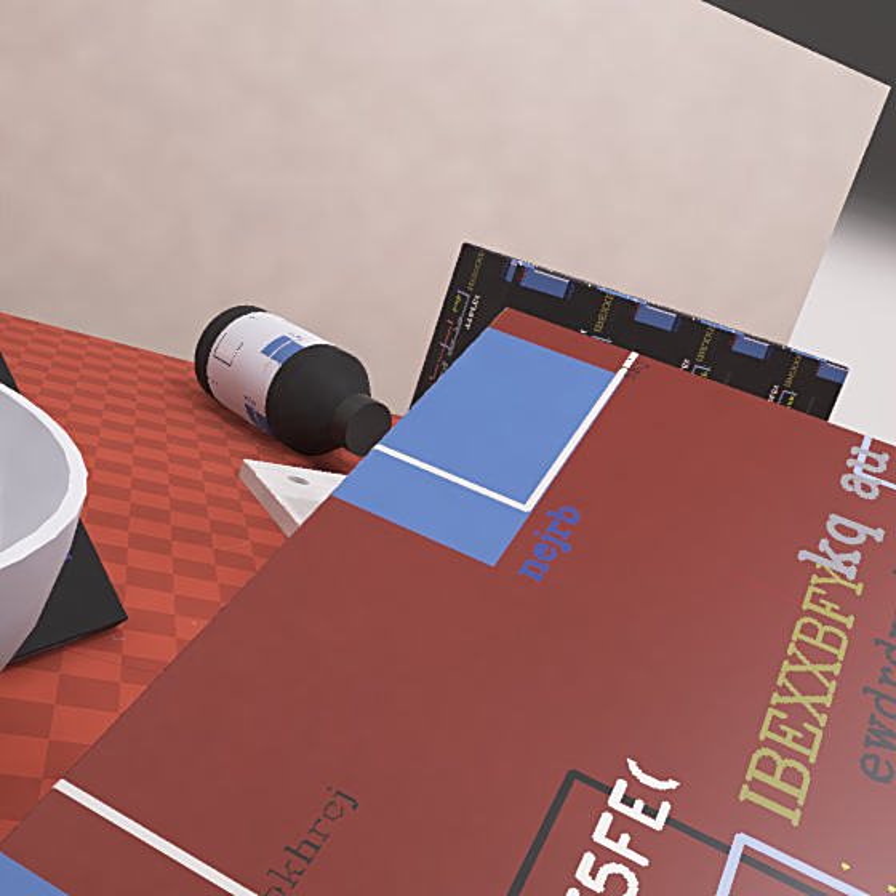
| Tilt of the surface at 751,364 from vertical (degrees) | 0 deg |
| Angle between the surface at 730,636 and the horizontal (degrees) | 30 deg |
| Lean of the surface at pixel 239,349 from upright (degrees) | 22 deg |
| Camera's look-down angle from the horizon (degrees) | 12 deg |
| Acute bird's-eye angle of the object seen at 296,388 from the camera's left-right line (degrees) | 46 deg |
